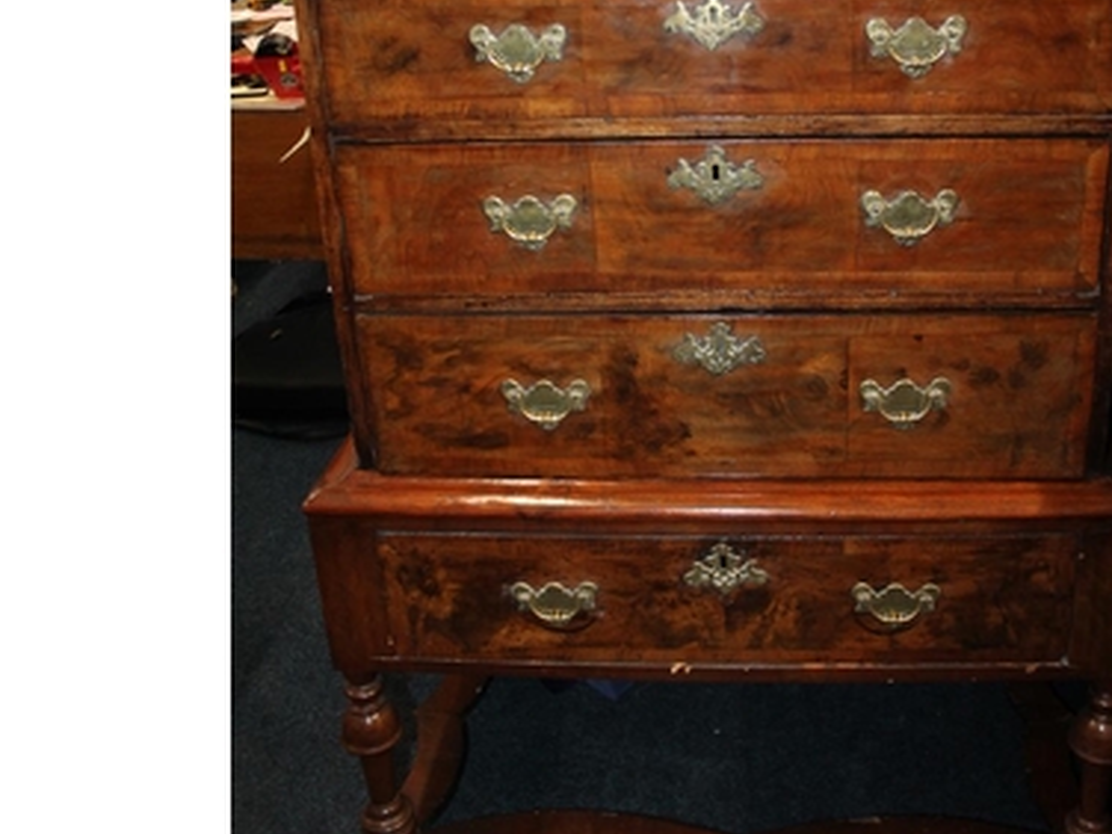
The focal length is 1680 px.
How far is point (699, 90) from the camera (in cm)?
187.8
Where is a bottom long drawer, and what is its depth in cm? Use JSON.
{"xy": [729, 394], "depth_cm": 199.7}
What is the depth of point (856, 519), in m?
2.00
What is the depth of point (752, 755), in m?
2.60
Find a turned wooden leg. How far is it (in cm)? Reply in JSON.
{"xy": [382, 802], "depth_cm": 223.8}
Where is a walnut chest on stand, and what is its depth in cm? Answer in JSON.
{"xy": [726, 270], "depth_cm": 194.8}
